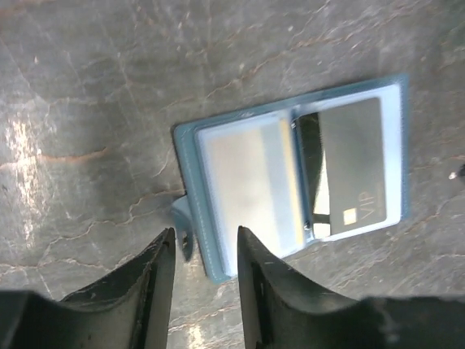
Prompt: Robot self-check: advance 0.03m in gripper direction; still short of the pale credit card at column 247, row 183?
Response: yes

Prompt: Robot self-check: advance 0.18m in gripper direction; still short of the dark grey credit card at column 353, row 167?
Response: no

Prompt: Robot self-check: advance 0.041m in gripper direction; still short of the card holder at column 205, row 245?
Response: no

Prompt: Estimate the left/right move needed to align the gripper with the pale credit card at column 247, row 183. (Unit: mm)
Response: right 26mm

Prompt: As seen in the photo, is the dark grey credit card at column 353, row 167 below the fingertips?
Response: no

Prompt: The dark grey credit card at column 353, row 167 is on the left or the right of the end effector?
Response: right

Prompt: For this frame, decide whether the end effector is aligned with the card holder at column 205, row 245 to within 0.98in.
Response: no

